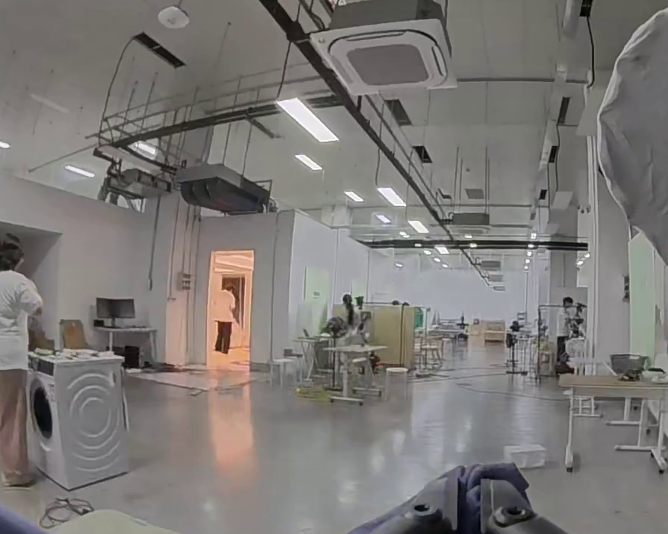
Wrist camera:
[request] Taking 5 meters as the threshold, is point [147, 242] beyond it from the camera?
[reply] yes
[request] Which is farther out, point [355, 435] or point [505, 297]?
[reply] point [505, 297]
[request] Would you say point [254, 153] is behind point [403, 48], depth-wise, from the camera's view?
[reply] yes
